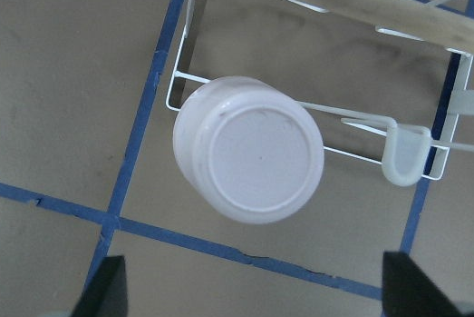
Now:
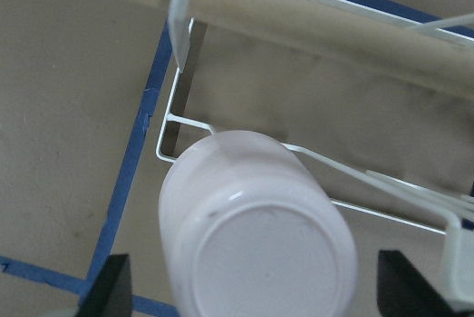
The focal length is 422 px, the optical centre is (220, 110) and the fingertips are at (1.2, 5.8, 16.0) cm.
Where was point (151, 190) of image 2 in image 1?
[161, 136]
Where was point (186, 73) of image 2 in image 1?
[189, 38]
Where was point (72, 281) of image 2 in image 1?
[95, 213]
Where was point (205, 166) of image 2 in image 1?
[213, 92]
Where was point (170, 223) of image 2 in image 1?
[189, 132]
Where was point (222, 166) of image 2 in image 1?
[227, 89]
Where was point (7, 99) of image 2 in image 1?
[38, 59]
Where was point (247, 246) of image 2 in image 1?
[246, 136]
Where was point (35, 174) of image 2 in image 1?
[63, 123]
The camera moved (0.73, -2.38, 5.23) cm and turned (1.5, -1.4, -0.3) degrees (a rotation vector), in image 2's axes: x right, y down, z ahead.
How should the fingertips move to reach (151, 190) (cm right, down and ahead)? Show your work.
In image 1: (161, 136)
Lens distortion: small
Corrected for the turn = (161, 136) rotated by (-1.5, 1.4, 0.3) degrees = (171, 147)
Disparity in y = 147 - 190 = -43 px
Pixels from centre = 147 - 110 = 37 px
Depth = (focal length * move down - pixels from centre * move ahead) / disparity = (422 * (-2.38) - 37 * 5.23) / (-43) = (-1004.36 - 193.51) / (-43) = -1197.87 / (-43) = 27.9 cm
Right of the camera = (x - centre x) * depth / focal length = (151 - 220) * 27.9 / 422 = -4.6 cm
Down from the camera = (y - centre y) * depth / focal length = (190 - 110) * 27.9 / 422 = 5.3 cm
Offset = (right, down, depth) - fingertips = (-4.6, 5.3, 27.9) - (1.2, 5.8, 16.0) = (-5.8, -0.5, 11.9) cm
Would closing now pinch that exact spot? no
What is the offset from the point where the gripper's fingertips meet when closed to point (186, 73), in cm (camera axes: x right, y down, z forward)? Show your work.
In image 1: (189, 38)
Lens distortion: small
Corrected for the turn = (189, 38) rotated by (-1.5, 1.4, 0.3) degrees = (200, 49)
Disparity in y = 49 - 73 = -24 px
Pixels from centre = 49 - 110 = -61 px
Depth = (focal length * move down - pixels from centre * move ahead) / disparity = (422 * (-2.38) - (-61) * 5.23) / (-24) = (-1004.36 - (-319.03)) / (-24) = -685.33 / (-24) = 28.6 cm
Right of the camera = (x - centre x) * depth / focal length = (186 - 220) * 28.6 / 422 = -2.3 cm
Down from the camera = (y - centre y) * depth / focal length = (73 - 110) * 28.6 / 422 = -2.5 cm
Offset = (right, down, depth) - fingertips = (-2.3, -2.5, 28.6) - (1.2, 5.8, 16.0) = (-3.5, -8.3, 12.6) cm
Would closing now pinch that exact spot? no
